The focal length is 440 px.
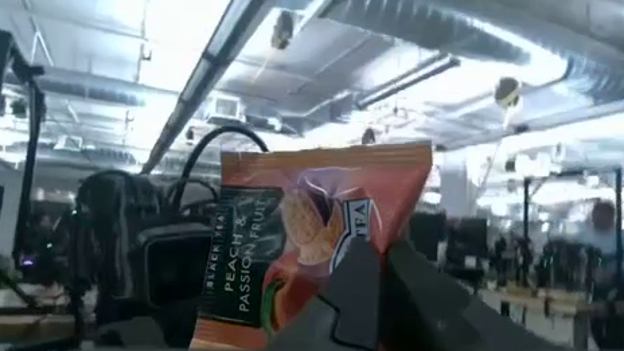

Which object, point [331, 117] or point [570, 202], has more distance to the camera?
point [331, 117]

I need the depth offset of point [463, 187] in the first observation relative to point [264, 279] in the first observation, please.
456 centimeters

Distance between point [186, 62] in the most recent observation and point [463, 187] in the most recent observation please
313 centimeters

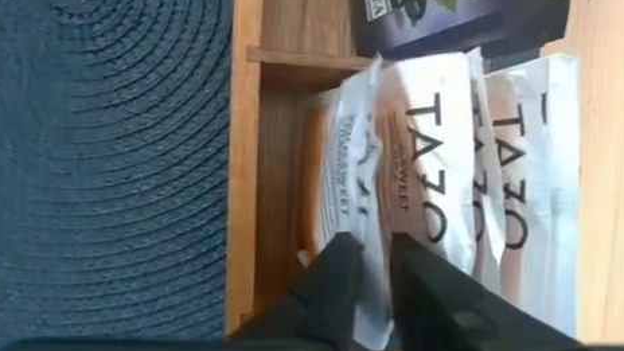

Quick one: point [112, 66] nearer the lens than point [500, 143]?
nope

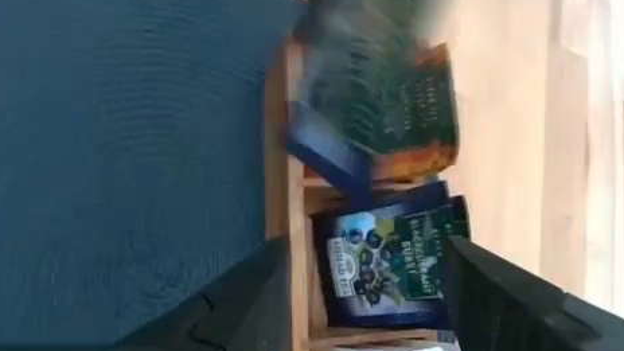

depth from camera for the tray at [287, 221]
24 centimeters

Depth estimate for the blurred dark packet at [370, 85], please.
23 centimeters

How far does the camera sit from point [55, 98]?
23 centimeters

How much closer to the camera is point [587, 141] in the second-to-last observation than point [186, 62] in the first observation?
411 centimeters

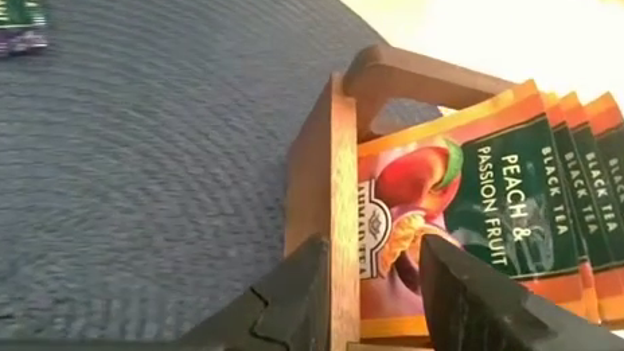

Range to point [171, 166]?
16 centimeters

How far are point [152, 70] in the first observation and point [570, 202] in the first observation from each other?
420 centimeters

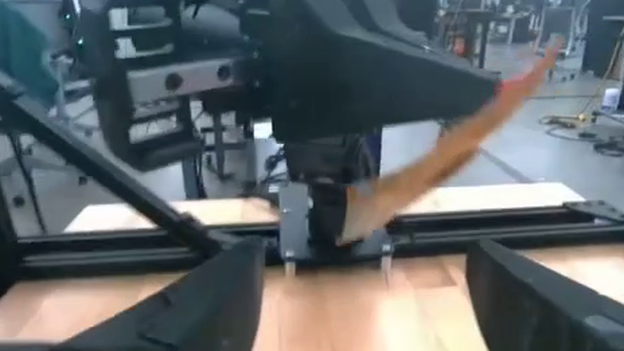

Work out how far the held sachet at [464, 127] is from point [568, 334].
10 centimeters

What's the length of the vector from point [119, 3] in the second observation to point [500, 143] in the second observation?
14 centimeters

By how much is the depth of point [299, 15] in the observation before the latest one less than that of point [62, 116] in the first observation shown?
445 centimeters

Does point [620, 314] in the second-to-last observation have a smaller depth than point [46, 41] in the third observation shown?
yep

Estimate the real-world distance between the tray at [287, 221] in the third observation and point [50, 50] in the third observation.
16 centimeters

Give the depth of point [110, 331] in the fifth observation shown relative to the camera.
6 centimeters

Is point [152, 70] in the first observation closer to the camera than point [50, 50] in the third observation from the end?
nope

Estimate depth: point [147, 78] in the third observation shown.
25 centimeters

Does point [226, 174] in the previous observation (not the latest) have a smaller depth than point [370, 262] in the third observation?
yep

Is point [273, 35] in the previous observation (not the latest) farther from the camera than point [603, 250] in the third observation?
nope

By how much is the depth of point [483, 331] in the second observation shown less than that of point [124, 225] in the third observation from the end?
17 centimeters

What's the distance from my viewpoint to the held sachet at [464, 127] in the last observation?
15 centimeters

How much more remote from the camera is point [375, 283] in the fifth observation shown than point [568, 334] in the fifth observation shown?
39 centimeters

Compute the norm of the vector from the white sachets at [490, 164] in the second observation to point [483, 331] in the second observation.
5 centimeters

